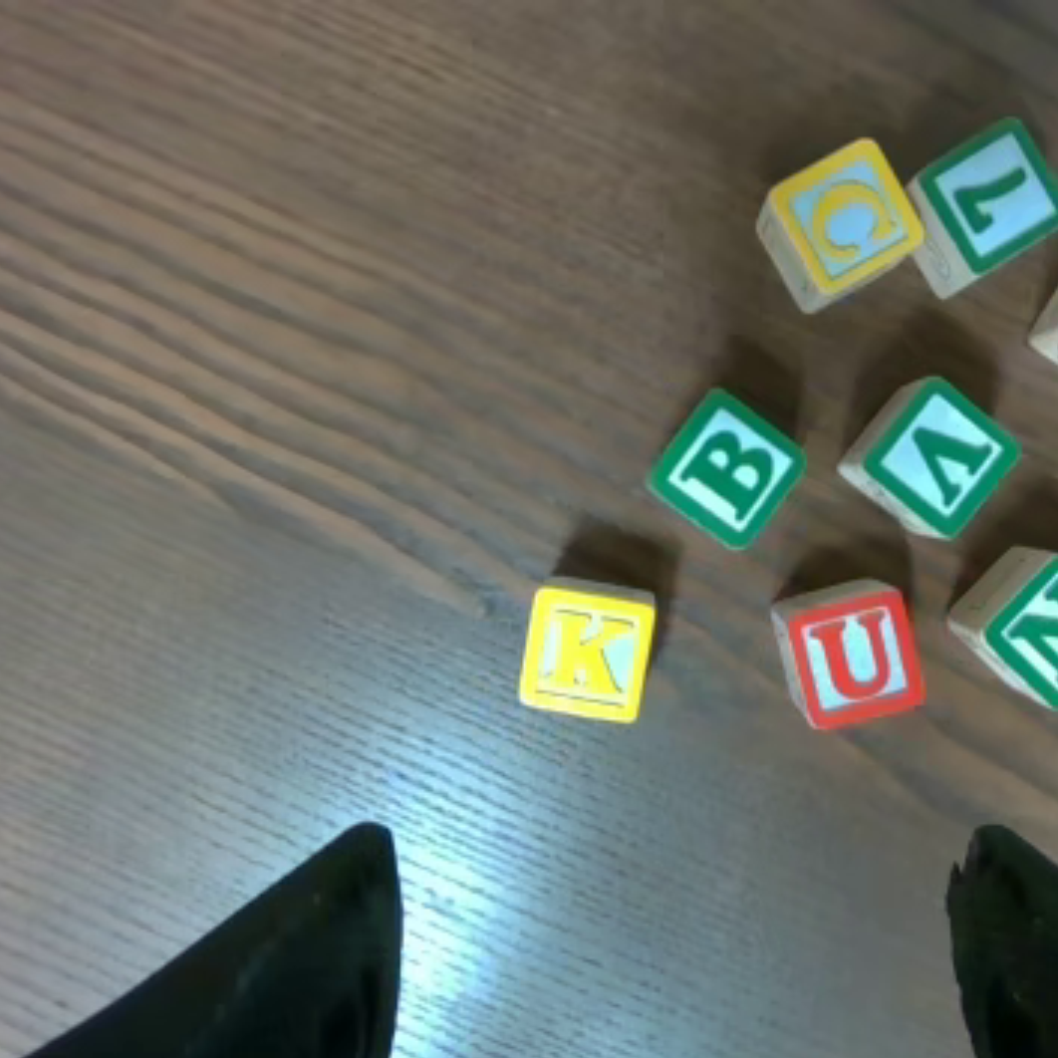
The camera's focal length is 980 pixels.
**How wide does the block @ (x=933, y=458) measure, in millimeters?**
33 mm.

**Depth to the block @ (x=933, y=458), please. I need it in millimeters.**
240 mm.

